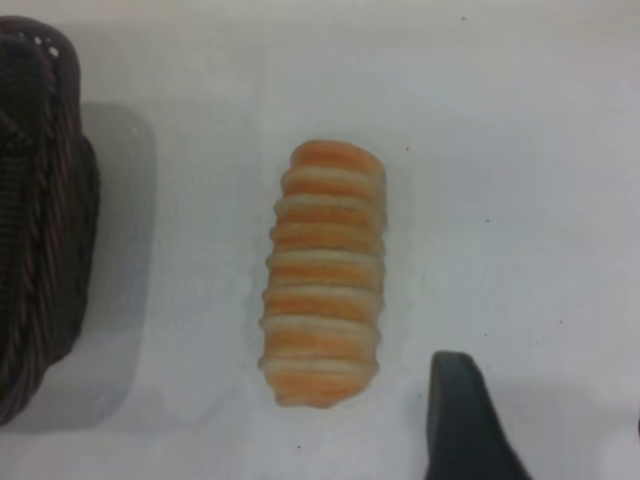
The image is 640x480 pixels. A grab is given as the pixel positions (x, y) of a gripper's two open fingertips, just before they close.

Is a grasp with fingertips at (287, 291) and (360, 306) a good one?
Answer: No

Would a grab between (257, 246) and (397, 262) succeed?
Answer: Yes

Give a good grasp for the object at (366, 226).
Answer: [[250, 271], [401, 278]]

